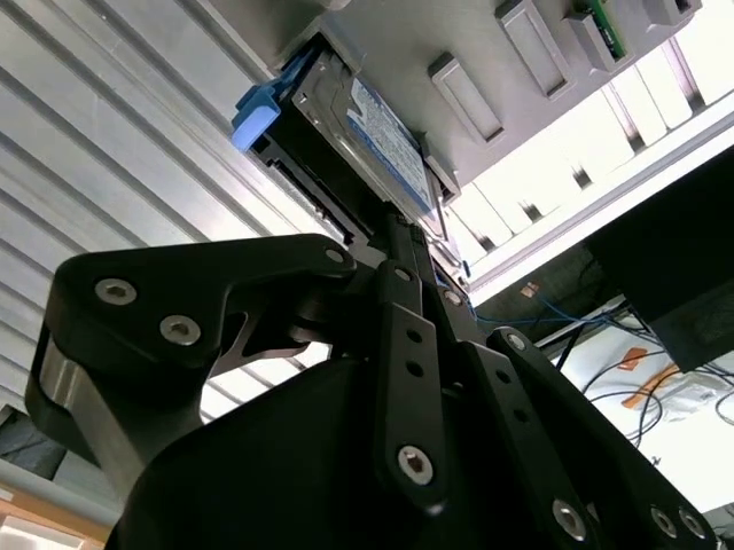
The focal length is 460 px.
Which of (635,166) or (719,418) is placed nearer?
(635,166)

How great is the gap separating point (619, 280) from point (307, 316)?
46.58 inches

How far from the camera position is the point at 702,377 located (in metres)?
1.414

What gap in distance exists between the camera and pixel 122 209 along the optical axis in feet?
1.083

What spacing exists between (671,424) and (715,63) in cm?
164.9

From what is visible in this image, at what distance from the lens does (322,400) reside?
7.7 cm

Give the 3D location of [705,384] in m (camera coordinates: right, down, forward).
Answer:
(1.084, 0.357, 1.431)

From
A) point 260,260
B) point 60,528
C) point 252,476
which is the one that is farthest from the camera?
point 60,528

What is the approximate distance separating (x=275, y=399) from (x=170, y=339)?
0.019 metres

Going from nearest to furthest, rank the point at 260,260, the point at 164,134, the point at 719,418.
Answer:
the point at 260,260 → the point at 164,134 → the point at 719,418

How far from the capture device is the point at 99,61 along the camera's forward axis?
0.275m

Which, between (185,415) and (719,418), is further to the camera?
(719,418)

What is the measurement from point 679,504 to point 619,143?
10.90 inches

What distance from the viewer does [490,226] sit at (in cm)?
33.6

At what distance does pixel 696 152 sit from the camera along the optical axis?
0.303 metres

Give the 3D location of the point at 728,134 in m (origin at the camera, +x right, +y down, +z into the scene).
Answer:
(0.239, -0.091, 0.296)

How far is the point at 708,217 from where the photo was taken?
1.029 meters

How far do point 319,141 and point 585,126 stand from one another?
0.735ft

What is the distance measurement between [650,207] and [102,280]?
4.508 feet

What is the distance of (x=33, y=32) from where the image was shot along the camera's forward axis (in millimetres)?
267

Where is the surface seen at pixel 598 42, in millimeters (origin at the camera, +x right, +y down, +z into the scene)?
(125, -123, 241)

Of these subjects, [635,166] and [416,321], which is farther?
[635,166]

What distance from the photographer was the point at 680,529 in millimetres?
77
